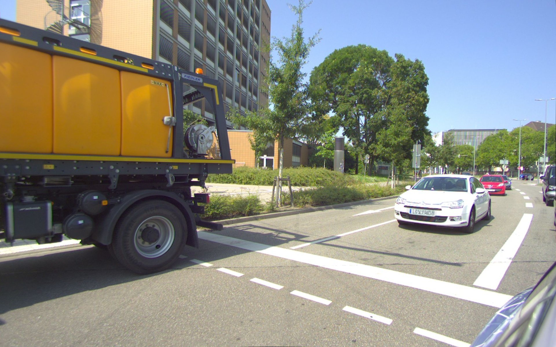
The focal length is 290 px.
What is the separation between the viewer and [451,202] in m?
7.09

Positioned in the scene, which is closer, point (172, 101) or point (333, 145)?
point (172, 101)

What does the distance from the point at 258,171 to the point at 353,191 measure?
1110 centimetres

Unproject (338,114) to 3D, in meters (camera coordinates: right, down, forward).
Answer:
(10.26, -8.47, 45.77)

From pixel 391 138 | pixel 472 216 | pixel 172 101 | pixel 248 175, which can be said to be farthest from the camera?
pixel 248 175

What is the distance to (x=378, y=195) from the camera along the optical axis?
16.3 m

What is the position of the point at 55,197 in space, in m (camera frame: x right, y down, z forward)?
(-2.79, 0.34, 3.66)

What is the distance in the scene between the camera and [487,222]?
8514 mm

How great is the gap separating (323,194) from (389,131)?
9673mm

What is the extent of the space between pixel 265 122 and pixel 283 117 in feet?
2.84

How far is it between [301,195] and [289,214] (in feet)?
9.16

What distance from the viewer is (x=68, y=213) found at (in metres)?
3.76

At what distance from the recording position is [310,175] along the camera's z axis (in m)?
23.0

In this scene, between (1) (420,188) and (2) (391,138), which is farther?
(2) (391,138)

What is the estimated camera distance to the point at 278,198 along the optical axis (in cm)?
1091

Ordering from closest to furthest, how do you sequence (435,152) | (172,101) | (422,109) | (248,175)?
(172,101), (248,175), (435,152), (422,109)

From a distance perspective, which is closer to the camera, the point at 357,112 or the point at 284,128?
the point at 284,128

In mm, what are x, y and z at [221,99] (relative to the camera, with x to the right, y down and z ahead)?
(-941, -1216, 5161)

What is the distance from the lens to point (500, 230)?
24.2 ft

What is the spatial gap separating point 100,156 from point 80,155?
0.72ft

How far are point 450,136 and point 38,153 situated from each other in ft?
141

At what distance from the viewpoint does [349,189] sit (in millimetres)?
14120

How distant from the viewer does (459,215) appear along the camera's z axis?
695cm
